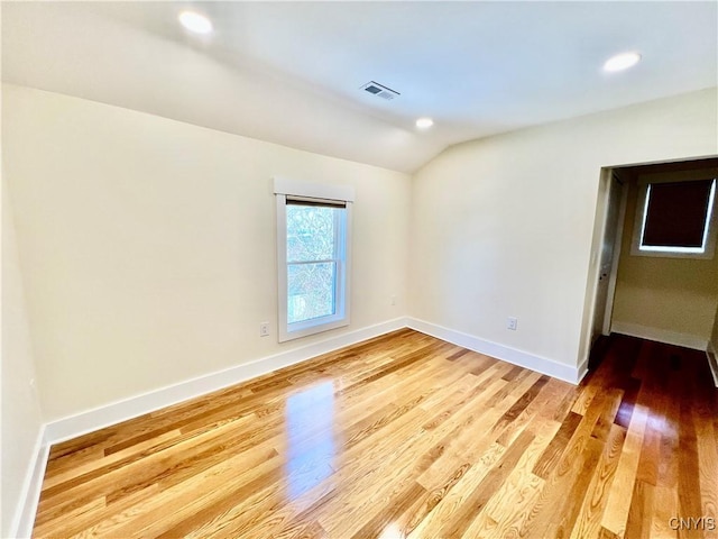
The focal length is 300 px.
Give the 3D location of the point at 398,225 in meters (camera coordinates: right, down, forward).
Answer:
(0.52, -0.57, 3.88)

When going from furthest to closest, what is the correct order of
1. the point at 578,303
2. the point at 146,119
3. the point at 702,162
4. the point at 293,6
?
the point at 702,162 > the point at 578,303 > the point at 146,119 > the point at 293,6

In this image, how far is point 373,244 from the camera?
11.9ft

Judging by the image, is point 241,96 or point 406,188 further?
point 406,188

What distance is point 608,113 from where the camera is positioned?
7.81 feet

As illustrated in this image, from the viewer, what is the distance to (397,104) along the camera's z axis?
236cm

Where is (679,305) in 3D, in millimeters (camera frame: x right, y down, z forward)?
(3787, 431, 3543)

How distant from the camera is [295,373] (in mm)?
2828

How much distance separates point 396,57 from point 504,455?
2.46 metres

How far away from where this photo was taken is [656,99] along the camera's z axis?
216 centimetres

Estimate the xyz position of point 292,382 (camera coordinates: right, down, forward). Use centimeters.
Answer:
(-59, 100, 267)

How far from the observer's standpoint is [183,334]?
2.33 meters

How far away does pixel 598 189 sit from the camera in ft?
8.19

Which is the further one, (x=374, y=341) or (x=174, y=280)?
(x=374, y=341)

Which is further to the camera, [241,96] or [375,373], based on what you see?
[375,373]

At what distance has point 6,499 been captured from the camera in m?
1.19

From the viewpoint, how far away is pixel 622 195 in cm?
366

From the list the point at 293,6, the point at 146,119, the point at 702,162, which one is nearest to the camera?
the point at 293,6

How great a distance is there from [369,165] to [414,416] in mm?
2583

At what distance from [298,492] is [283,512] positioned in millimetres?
127

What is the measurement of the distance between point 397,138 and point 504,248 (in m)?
1.58

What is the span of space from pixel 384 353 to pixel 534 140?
101 inches

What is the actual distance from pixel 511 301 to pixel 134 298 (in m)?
3.31
